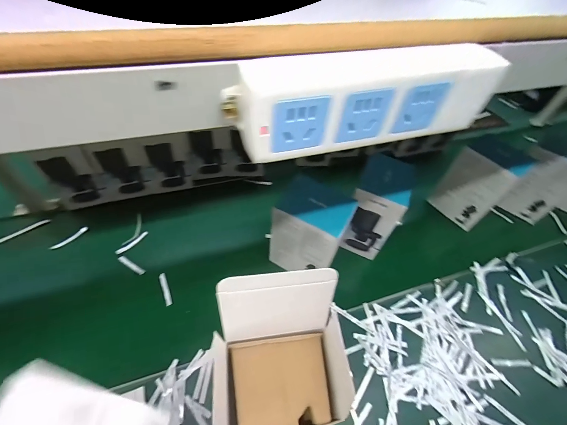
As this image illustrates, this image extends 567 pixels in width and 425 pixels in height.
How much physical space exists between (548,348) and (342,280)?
1.703 ft

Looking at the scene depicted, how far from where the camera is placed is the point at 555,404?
0.579 meters

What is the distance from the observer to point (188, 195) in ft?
2.955

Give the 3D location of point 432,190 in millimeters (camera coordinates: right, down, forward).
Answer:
(482, -71, 909)

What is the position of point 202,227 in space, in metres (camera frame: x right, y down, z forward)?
(-0.238, 0.044, 0.827)

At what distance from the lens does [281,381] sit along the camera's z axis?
0.391 metres

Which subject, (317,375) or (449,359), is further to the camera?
(449,359)

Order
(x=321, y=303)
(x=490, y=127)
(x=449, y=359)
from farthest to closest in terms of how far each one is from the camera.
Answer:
(x=490, y=127)
(x=449, y=359)
(x=321, y=303)

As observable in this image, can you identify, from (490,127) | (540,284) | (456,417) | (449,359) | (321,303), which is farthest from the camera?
(490,127)

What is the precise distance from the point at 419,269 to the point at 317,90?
3.141 feet

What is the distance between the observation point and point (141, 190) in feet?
2.692

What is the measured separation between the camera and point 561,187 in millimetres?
795

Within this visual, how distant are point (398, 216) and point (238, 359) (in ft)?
1.428

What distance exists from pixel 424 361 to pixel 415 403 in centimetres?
9.1

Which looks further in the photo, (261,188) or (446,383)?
(261,188)

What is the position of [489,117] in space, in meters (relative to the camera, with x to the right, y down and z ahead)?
(0.928, -0.428, 1.269)

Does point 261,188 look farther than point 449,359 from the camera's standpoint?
Yes

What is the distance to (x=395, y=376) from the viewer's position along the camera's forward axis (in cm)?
58.7

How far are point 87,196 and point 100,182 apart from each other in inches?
2.97

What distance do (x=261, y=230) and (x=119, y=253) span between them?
37.3 cm

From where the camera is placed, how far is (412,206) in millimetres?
961

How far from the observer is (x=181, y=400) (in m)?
0.540

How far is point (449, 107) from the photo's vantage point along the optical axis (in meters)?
0.192
